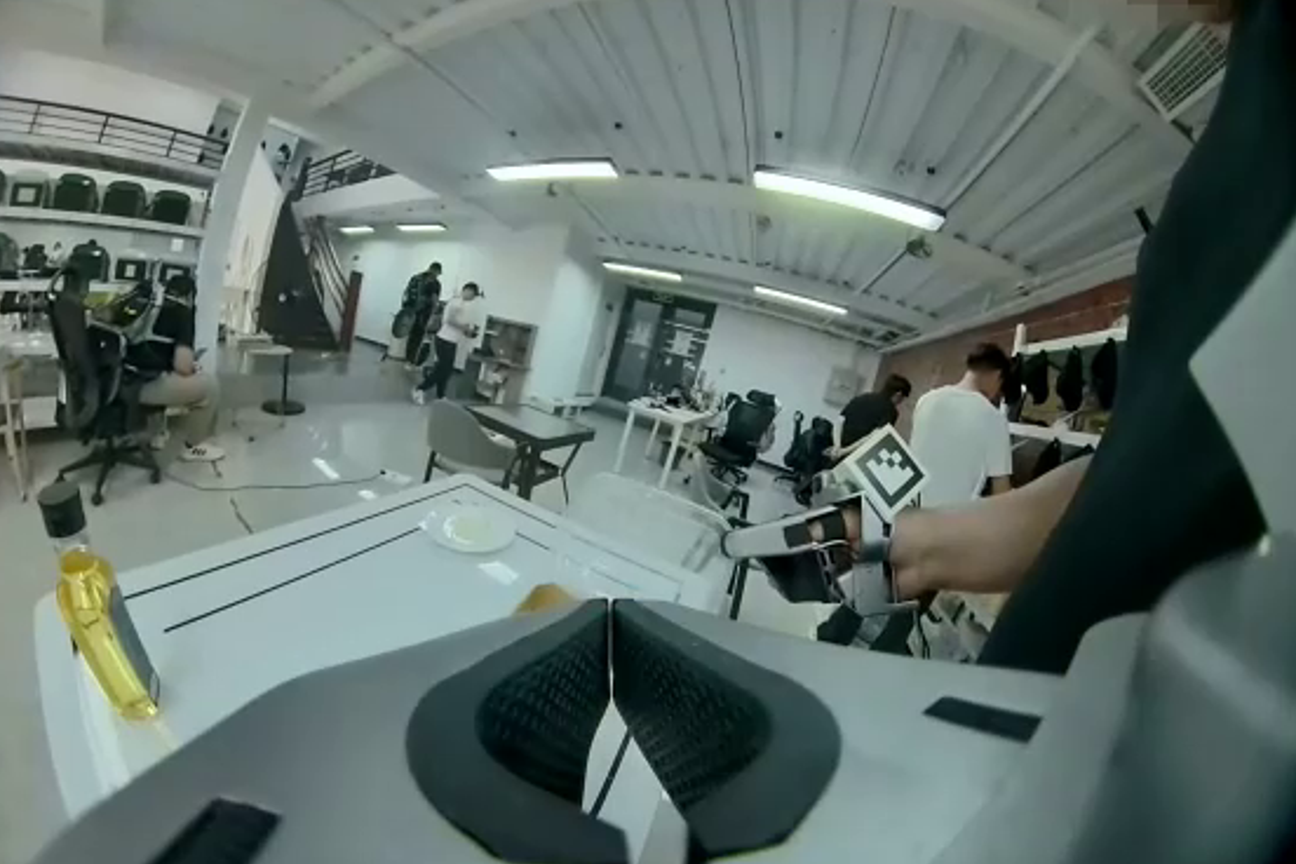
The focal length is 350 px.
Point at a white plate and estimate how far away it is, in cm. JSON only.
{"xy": [461, 529], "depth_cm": 57.6}
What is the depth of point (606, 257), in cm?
522.4
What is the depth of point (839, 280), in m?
4.150
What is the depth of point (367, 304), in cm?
549.1
